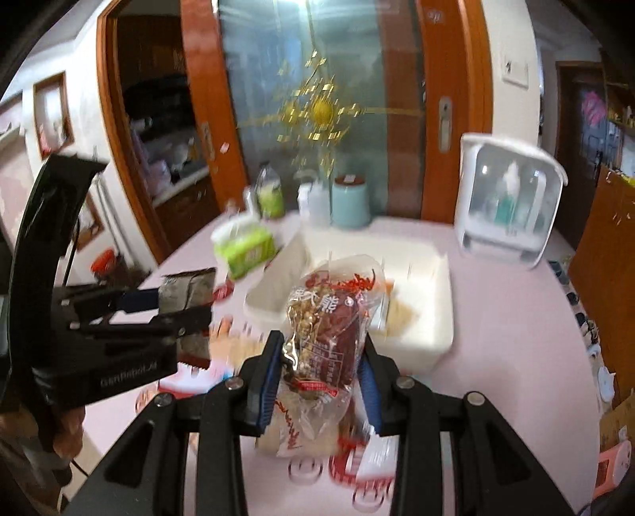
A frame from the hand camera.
1. From the camera's view, which side of the white appliance located at (510, 189) faces away from the green packet located at (245, 251), left or right, so a sideways reach there won't hit the green packet located at (245, 251)? Format: JSON
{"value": "right"}
2. If the camera pans right, does the white appliance located at (510, 189) leave the frame later or earlier than whatever is at the centre right now? Format: JSON
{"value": "later"}
